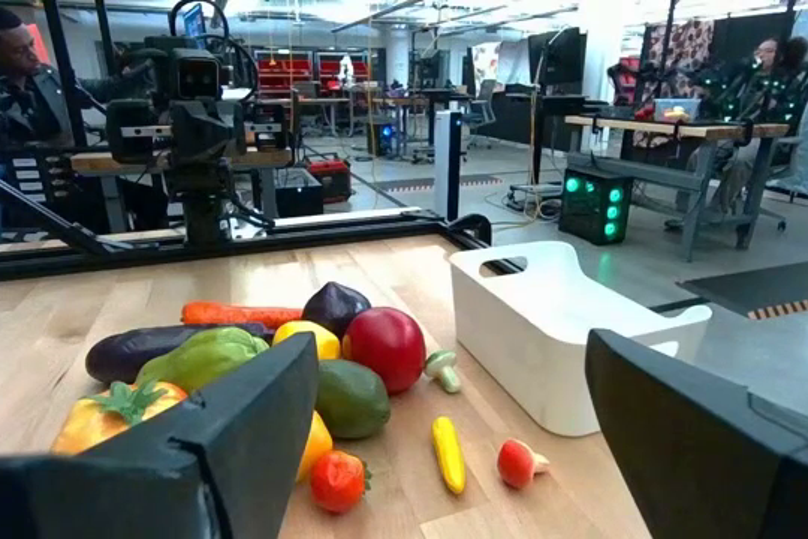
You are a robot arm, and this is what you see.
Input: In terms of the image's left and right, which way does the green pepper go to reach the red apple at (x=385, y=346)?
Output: right
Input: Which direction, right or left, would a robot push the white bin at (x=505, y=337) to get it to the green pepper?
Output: left
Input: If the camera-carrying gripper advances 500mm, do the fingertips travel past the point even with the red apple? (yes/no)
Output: yes
